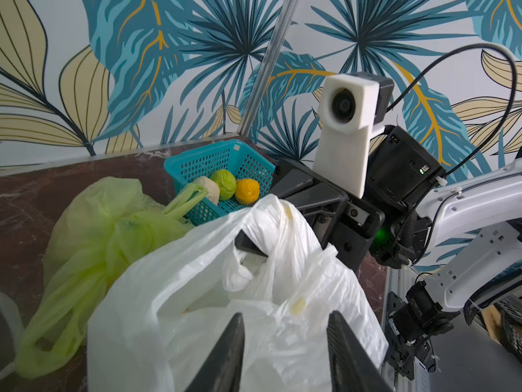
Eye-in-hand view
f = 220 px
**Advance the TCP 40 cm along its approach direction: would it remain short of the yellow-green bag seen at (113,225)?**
no

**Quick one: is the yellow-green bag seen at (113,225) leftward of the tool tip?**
yes

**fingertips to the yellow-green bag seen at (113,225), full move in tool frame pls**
left 20.1 cm, down 5.7 cm, forward 15.1 cm

